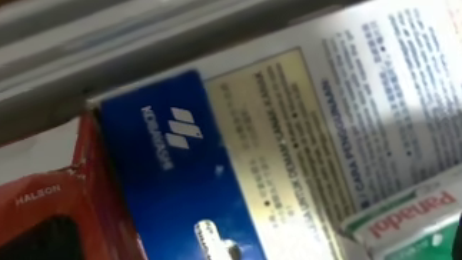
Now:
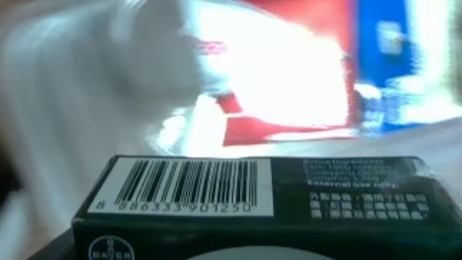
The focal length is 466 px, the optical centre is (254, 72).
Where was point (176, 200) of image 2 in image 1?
moved
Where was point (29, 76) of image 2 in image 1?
out of view
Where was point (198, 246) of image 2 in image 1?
moved
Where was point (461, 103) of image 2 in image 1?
out of view
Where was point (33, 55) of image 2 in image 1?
out of view
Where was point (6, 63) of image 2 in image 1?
out of view
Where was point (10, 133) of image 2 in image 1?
out of view
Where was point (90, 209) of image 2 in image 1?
on the gripper
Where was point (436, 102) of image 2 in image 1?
out of view
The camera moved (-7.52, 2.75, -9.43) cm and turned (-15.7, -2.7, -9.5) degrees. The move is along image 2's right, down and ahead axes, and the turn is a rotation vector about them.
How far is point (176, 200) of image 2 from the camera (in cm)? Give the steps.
In image 1: it moved, so can't triangulate
Depth ≈ 7.4 cm
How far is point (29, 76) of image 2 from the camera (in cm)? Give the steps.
In image 1: out of view, so can't triangulate
Depth ≈ 23.5 cm
